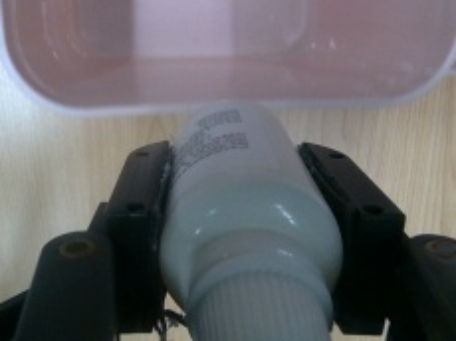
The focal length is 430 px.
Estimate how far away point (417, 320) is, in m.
0.07
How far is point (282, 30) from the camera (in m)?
0.27
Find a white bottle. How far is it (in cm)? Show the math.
Pixel: (244, 221)
Edge pixels: (159, 251), (342, 251)
Apparent size = 342 - 159 = 183 px
Actual size ≈ 3.2 cm
Distance = focal length · actual size / apparent size = 430 · 3.2 / 183 = 7.5 cm
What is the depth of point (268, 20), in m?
0.27
